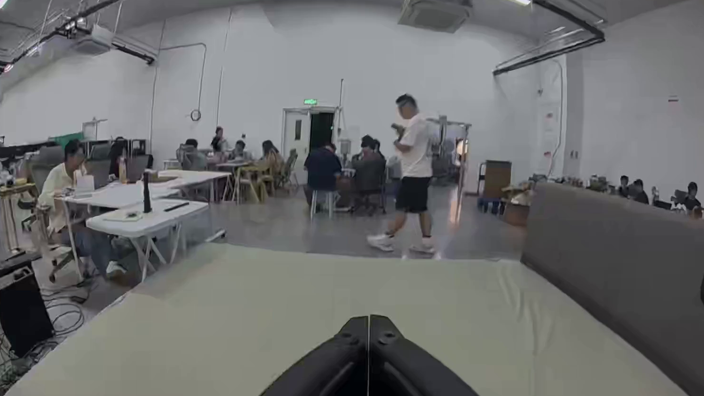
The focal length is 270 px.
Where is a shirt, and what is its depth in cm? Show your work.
Position in the image: (417, 159)
Edges: (414, 116), (415, 177)
Span in pixels = √((415 - 414)² + (177 - 116)²) = 61 px
Physical span ≈ 64.5 cm
Distance = focal length · physical span / span in pixels = 270 · 64.5 / 61 = 285.5 cm
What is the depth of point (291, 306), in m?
0.957
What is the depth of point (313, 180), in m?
3.950
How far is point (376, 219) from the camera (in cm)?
441.1
